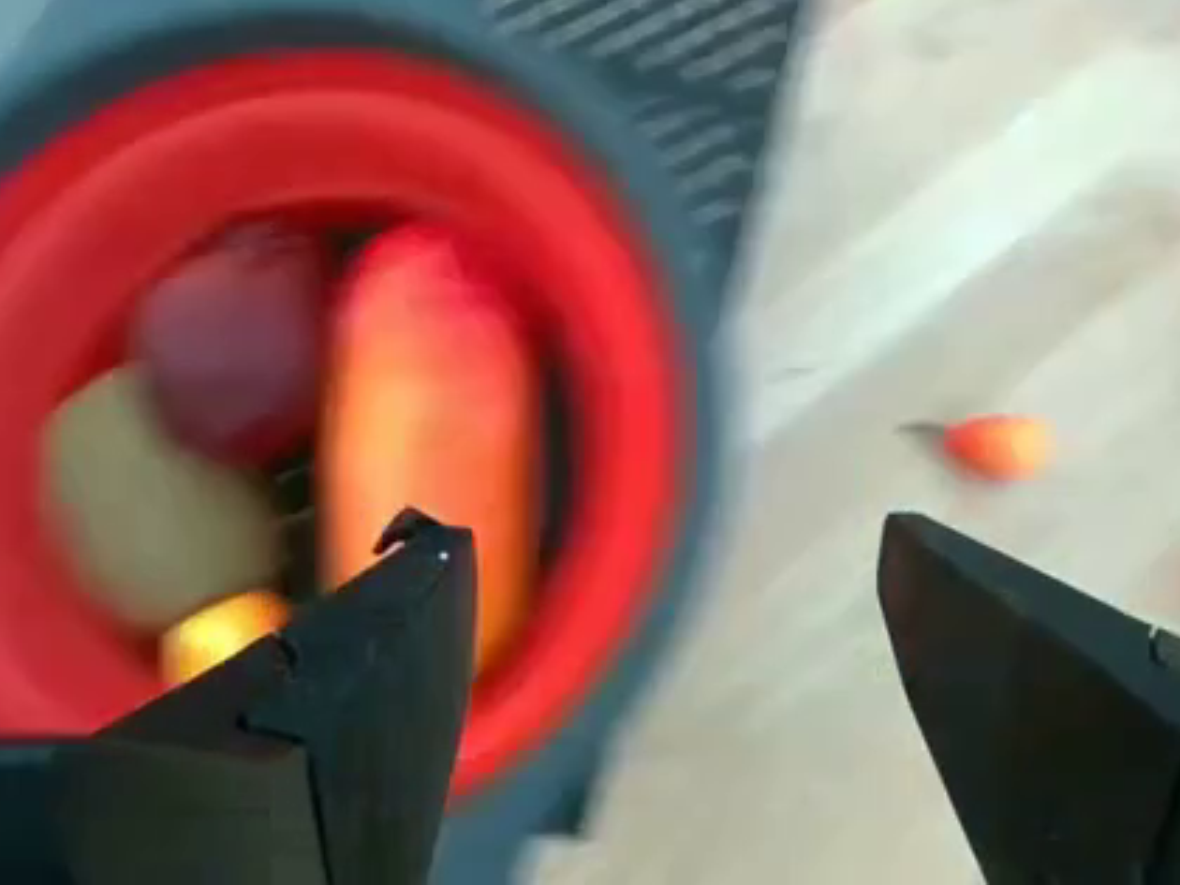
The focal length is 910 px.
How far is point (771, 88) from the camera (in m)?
0.29
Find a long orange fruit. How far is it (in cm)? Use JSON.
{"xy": [422, 422], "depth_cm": 20.9}
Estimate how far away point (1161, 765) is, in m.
0.06
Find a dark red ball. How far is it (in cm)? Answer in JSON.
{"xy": [226, 335], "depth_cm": 19.4}
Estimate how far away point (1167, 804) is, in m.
0.06
